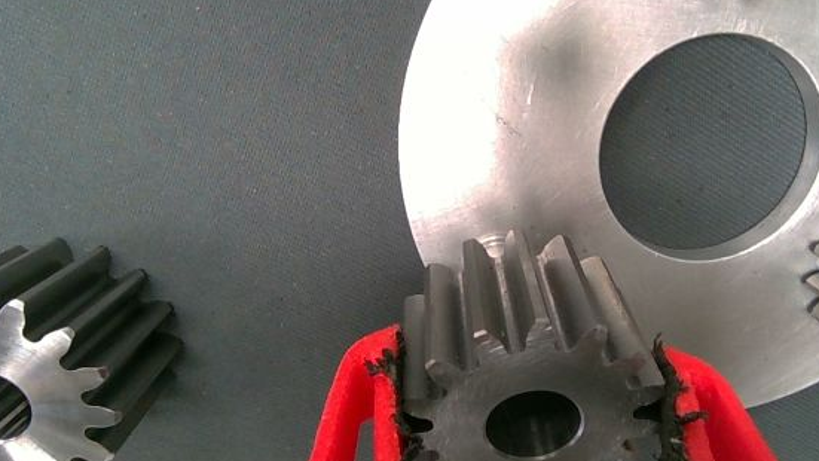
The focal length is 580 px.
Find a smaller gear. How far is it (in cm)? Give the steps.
Location: (532, 427)
Edges: (404, 373), (654, 365)
Size in the image = √((654 - 404)² + (373 - 365)²) = 250 px
Actual size ≈ 3.8 cm
Distance = focal length × actual size / size in the image = 580 × 3.8 / 250 = 8.8 cm
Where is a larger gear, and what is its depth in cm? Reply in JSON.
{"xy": [45, 374], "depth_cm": 11.3}
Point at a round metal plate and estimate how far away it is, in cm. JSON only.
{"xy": [489, 121], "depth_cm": 12.6}
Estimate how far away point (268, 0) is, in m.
0.123
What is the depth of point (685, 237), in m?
0.142
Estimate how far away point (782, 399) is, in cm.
16.0
